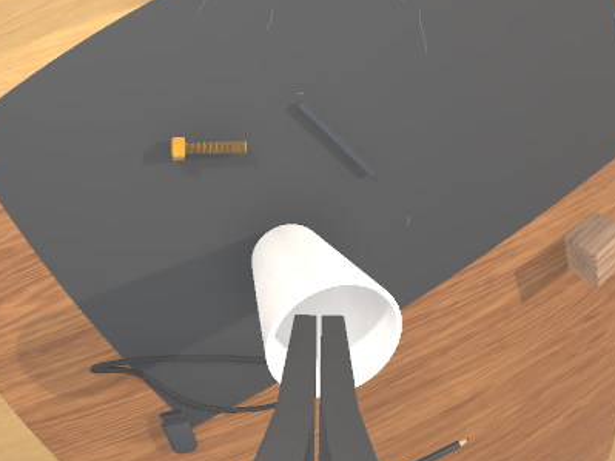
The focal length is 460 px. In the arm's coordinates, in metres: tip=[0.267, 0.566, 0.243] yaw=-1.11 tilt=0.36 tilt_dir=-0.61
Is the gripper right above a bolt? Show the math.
Bolt: pixel (205, 147)
Going straight down, the gripper lands at: (221, 152)
Offset right in the image ≈ -0.010 m
Offset up in the image ≈ 0.006 m
Image right, in the arm's axes = (cos(yaw), sin(yaw)) = (cos(-1.11), sin(-1.11)) = (0.445, -0.896)
Image up, in the arm's axes = (-sin(yaw), cos(yaw)) = (0.896, 0.445)
Move = offset right × image right + offset up × image up = -0.010 × (0.445, -0.896) + 0.006 × (0.896, 0.445) = (0.001, 0.012) m
New position = tip + move = (0.267, 0.566) + (0.001, 0.012) = (0.268, 0.578) m
Distance to move = √(0.001² + 0.012²) = 0.012 m
Lined up (within 0.02 m)? 0.012 < 0.02, so yes
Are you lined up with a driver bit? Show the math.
Driver bit: pixel (335, 139)
Going straight down, the gripper lands at: (221, 152)
Offset right in the image ≈ 0.075 m
Offset up in the image ≈ 0.006 m
Image right, in the arm's axes = (cos(yaw), sin(yaw)) = (cos(-1.11), sin(-1.11)) = (0.445, -0.896)
Image up, in the arm's axes = (-sin(yaw), cos(yaw)) = (0.896, 0.445)
Move = offset right × image right + offset up × image up = 0.075 × (0.445, -0.896) + 0.006 × (0.896, 0.445) = (0.039, -0.065) m
New position = tip + move = (0.267, 0.566) + (0.039, -0.065) = (0.306, 0.501) m
Distance to move = √(0.039² + (-0.065)²) = 0.076 m
Lined up (within 0.02 m)? 0.076 ≥ 0.02, so no
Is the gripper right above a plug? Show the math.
Plug: pixel (179, 432)
Going straight down, the gripper lands at: (221, 152)
Offset right in the image ≈ -0.055 m
Offset up in the image ≈ -0.227 m
Image right, in the arm's axes = (cos(yaw), sin(yaw)) = (cos(-1.11), sin(-1.11)) = (0.445, -0.896)
Image up, in the arm's axes = (-sin(yaw), cos(yaw)) = (0.896, 0.445)
Move = offset right × image right + offset up × image up = -0.055 × (0.445, -0.896) + (-0.227) × (0.896, 0.445) = (-0.228, -0.052) m
New position = tip + move = (0.267, 0.566) + (-0.228, -0.052) = (0.039, 0.514) m
Distance to move = √((-0.228)² + (-0.052)²) = 0.234 m
Lined up (within 0.02 m)? 0.234 ≥ 0.02, so no
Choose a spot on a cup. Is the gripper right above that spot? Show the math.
Cup: pixel (305, 272)
Going straight down, the gripper lands at: (221, 152)
Offset right in the image ≈ 0.032 m
Offset up in the image ≈ -0.045 m
Image right, in the arm's axes = (cos(yaw), sin(yaw)) = (cos(-1.11), sin(-1.11)) = (0.445, -0.896)
Image up, in the arm's axes = (-sin(yaw), cos(yaw)) = (0.896, 0.445)
Move = offset right × image right + offset up × image up = 0.032 × (0.445, -0.896) + (-0.045) × (0.896, 0.445) = (-0.026, -0.049) m
New position = tip + move = (0.267, 0.566) + (-0.026, -0.049) = (0.241, 0.517) m
Distance to move = √((-0.026)² + (-0.049)²) = 0.055 m
Lined up (within 0.02 m)? 0.055 ≥ 0.02, so no
